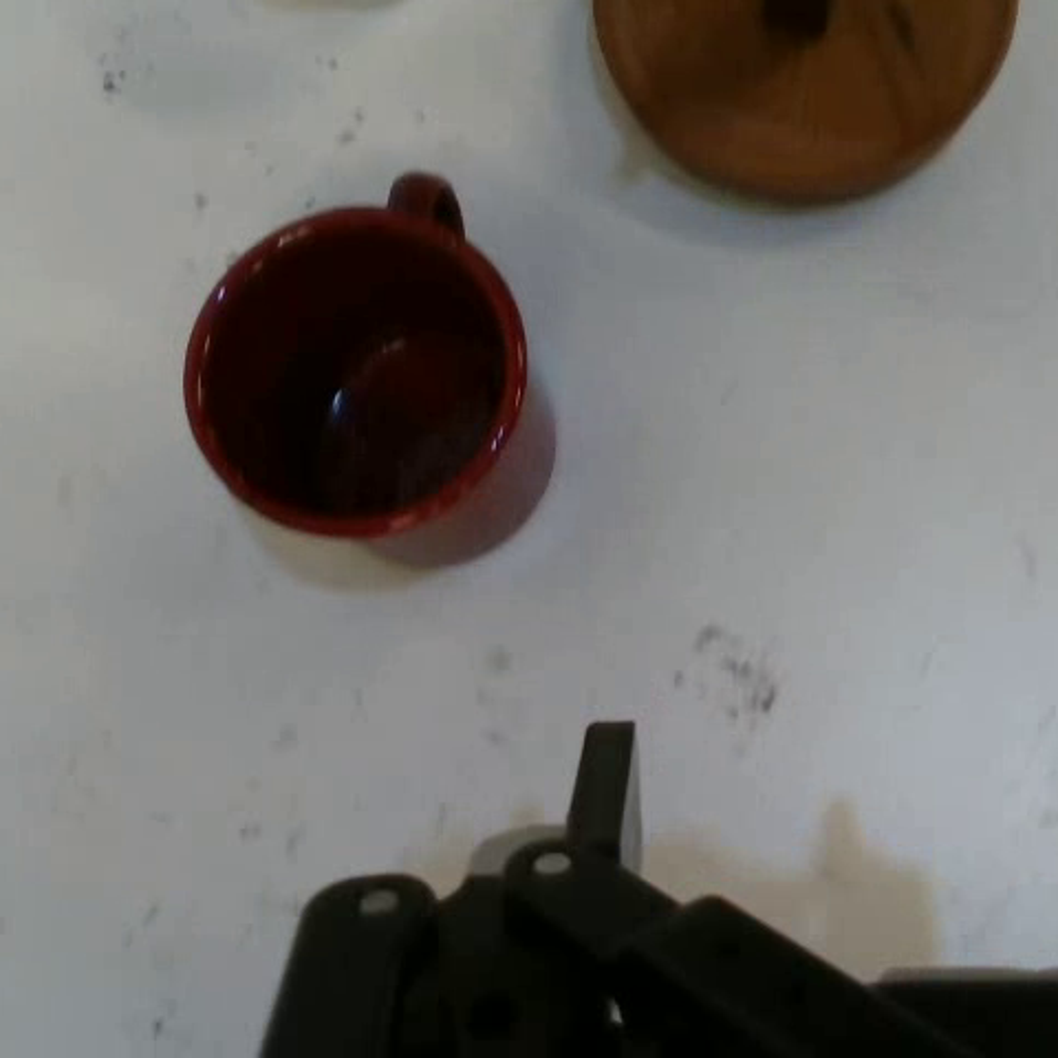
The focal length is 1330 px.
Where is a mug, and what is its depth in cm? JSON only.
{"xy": [360, 353], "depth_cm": 47.5}
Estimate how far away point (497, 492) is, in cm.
41.8
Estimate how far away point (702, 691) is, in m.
0.448
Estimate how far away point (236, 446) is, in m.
0.397
